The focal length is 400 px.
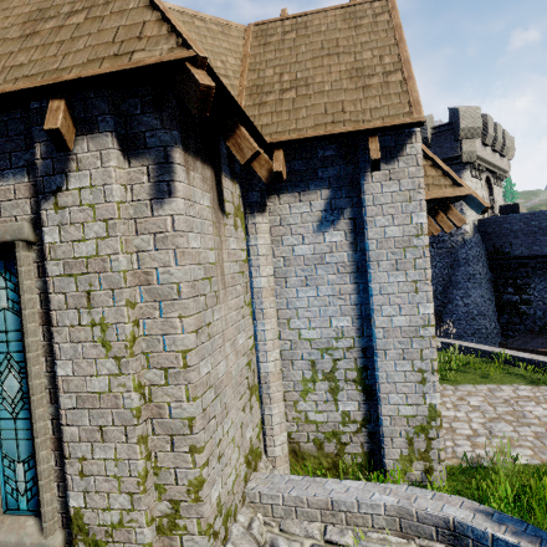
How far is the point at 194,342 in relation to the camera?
4.48 m

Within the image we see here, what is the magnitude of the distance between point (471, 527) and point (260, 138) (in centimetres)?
592

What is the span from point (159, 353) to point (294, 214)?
12.1 ft

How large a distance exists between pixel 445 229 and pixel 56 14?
7856 millimetres

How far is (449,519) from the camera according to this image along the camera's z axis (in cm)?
499

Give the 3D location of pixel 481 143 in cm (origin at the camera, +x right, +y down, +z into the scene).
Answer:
(1335, -834, 2546)

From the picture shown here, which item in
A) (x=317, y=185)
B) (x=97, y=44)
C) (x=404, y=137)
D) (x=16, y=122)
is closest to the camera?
(x=97, y=44)

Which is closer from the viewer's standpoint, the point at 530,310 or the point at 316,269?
the point at 316,269

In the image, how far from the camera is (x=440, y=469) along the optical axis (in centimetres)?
663

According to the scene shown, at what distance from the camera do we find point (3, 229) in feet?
15.0

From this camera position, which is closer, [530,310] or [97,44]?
[97,44]

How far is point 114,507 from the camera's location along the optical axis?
14.4 feet

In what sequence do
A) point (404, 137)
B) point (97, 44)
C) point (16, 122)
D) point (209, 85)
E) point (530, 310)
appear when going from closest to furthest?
point (209, 85) < point (97, 44) < point (16, 122) < point (404, 137) < point (530, 310)

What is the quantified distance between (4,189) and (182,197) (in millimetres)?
2216

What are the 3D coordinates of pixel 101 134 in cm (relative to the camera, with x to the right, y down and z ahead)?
(-183, -148, 421)

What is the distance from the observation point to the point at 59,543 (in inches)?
185

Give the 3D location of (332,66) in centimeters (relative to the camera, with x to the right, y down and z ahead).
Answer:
(108, -379, 724)

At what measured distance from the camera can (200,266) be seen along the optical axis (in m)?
4.81

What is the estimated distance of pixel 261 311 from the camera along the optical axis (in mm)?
6985

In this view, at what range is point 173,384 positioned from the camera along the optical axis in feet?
14.5

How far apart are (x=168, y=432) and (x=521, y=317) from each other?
86.1ft

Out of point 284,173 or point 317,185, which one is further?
point 317,185

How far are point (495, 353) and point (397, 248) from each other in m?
10.8
